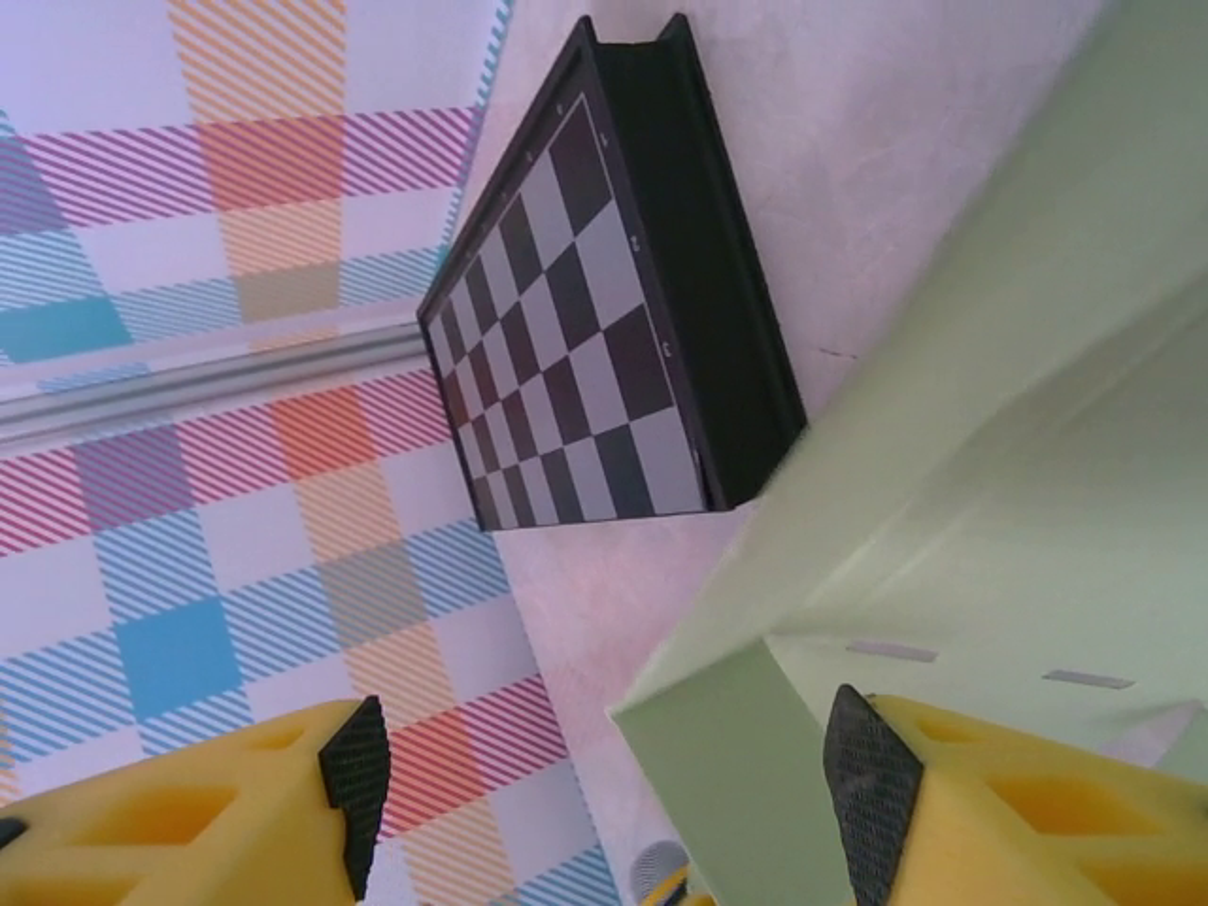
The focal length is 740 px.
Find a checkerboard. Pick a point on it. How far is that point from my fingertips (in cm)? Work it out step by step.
Where the fingertips would meet: pixel (607, 735), depth ≈ 9.3 cm
Checkerboard: pixel (572, 359), depth ≈ 34.3 cm
Ahead = object depth - fingertip depth = 34.3 - 9.3 = 25.0 cm
Right of the fingertips ≈ -1.2 cm
Down from the fingertips ≈ -7.9 cm
Total distance = sqrt(ahead^2 + right^2 + down^2) = sqrt(25.0^2 + (-1.2)^2 + (-7.9)^2) = 26.2 cm
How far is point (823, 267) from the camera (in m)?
0.244
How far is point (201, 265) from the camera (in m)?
0.569
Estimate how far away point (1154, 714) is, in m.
0.179
